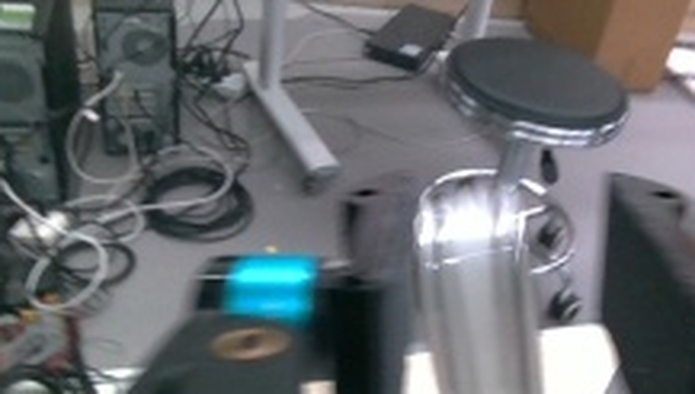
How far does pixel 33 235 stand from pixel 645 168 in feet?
4.821

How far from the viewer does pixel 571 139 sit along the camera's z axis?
103.6cm

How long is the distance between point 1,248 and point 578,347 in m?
1.140

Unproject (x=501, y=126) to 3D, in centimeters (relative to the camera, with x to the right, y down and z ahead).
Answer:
(23.9, -10.9, 105.2)

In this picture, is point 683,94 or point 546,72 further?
point 683,94

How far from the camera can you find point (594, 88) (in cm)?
112.2

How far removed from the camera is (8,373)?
1102 millimetres

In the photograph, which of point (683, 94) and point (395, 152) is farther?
point (683, 94)

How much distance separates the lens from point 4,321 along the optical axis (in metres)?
1.183

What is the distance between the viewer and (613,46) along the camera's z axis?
2.080 meters

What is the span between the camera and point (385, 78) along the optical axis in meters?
2.053

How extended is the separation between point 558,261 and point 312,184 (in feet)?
1.833

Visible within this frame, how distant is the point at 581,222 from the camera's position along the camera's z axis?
157.8 cm

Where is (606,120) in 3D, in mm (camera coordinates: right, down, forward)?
(411, -122, 1057)

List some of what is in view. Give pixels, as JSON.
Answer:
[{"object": "shiny metal handle", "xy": [478, 347]}]

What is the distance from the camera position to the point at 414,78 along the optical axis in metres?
2.078

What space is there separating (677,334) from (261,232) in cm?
137.5

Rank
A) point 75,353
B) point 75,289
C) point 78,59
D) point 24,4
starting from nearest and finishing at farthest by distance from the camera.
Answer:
1. point 75,353
2. point 75,289
3. point 24,4
4. point 78,59
